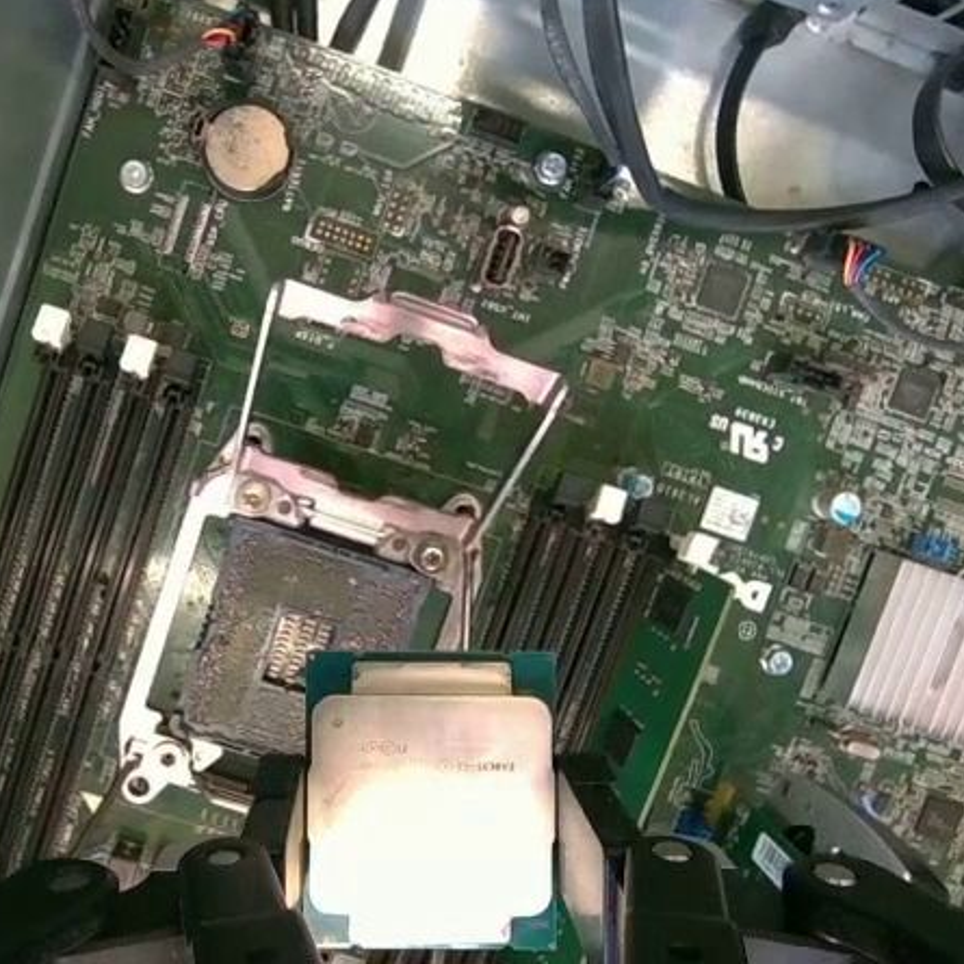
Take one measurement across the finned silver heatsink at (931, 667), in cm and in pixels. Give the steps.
Real span ≈ 4.1 cm
Edge pixels: (911, 728), (961, 578)
Span in the image = sqrt((961 - 911)^2 + (728 - 578)^2) = 158 px
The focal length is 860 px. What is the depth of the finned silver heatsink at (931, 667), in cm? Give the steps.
Distance from the camera = focal length * real span / span in the image = 860 * 4.1 / 158 = 22.3 cm
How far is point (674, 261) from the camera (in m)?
0.216
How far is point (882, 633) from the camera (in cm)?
21.5
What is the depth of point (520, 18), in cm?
22.1
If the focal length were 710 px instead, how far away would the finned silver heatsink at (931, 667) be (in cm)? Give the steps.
Distance from the camera = focal length * real span / span in the image = 710 * 4.1 / 158 = 18.4 cm
